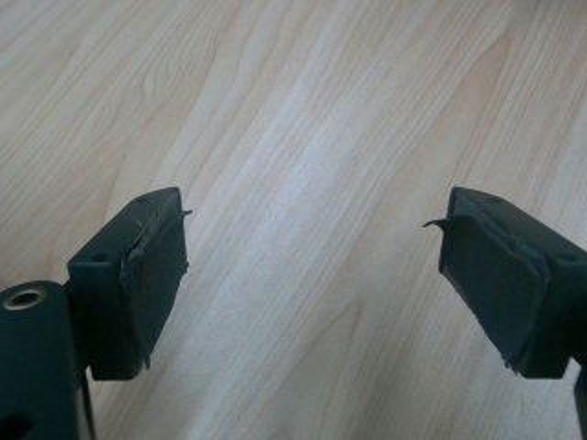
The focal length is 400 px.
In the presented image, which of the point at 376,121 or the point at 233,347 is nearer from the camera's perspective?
the point at 233,347

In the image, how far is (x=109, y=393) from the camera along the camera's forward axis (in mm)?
145

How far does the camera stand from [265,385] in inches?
5.37

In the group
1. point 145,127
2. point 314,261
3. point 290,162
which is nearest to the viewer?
point 314,261

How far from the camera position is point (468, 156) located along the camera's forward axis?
0.160 meters

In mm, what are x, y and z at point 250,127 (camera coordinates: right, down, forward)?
(-21, -44, 190)

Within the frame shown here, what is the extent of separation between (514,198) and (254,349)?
11.1 centimetres

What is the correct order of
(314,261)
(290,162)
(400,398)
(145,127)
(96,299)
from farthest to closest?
(145,127)
(290,162)
(314,261)
(400,398)
(96,299)

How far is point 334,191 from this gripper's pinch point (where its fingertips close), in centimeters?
5.6

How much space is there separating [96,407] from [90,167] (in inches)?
4.50

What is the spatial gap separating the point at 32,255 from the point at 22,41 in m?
0.174

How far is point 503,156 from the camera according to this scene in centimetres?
15.7

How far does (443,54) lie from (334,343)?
0.141m

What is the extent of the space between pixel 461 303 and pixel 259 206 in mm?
86

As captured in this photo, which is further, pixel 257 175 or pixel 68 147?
pixel 68 147

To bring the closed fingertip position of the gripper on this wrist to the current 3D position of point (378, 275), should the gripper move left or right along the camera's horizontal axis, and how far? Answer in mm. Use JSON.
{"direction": "right", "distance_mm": 23}

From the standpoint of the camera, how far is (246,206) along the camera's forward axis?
0.558ft

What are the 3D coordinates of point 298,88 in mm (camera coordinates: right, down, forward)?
(2, -64, 195)

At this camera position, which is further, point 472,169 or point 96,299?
point 472,169

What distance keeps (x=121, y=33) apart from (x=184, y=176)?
12.8 centimetres

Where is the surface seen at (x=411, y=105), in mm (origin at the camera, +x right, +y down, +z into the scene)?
(52, -51, 177)

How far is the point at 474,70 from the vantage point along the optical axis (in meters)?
0.179

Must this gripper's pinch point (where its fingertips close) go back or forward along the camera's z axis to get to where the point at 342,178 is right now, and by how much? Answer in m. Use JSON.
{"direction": "forward", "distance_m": 0.055}

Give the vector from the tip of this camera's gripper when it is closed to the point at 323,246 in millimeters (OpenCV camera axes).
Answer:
(4, 8, 43)

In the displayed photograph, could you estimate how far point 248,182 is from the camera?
0.176 m

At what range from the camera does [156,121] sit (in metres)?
0.204

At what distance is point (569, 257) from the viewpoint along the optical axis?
7.1 centimetres
